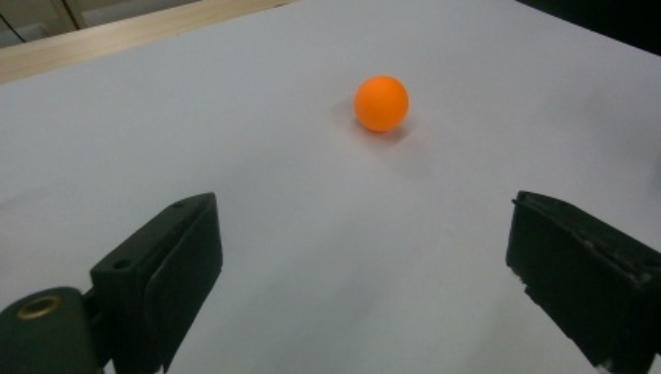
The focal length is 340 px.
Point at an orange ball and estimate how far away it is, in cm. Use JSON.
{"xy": [382, 97], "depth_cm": 23.3}
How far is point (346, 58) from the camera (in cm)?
32.2
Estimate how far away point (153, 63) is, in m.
0.288
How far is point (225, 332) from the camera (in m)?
0.161
